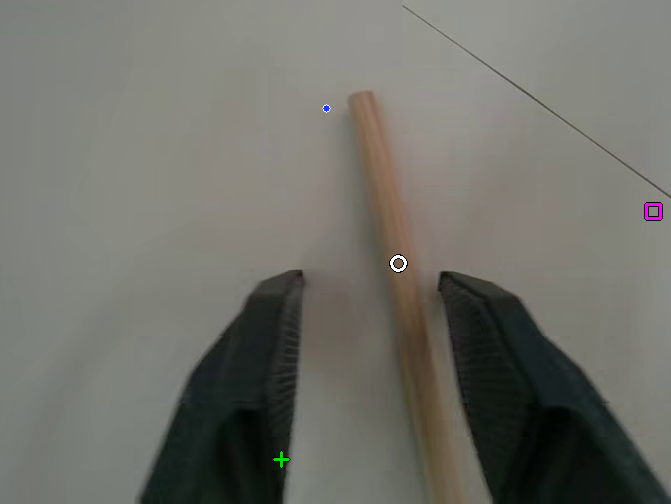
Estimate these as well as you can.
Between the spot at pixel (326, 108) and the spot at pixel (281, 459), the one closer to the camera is the spot at pixel (281, 459).
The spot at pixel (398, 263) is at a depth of 102 millimetres.
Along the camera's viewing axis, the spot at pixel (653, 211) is 114 millimetres out.
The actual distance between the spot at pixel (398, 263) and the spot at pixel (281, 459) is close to 51 millimetres.
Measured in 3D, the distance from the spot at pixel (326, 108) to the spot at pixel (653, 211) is 94 millimetres.
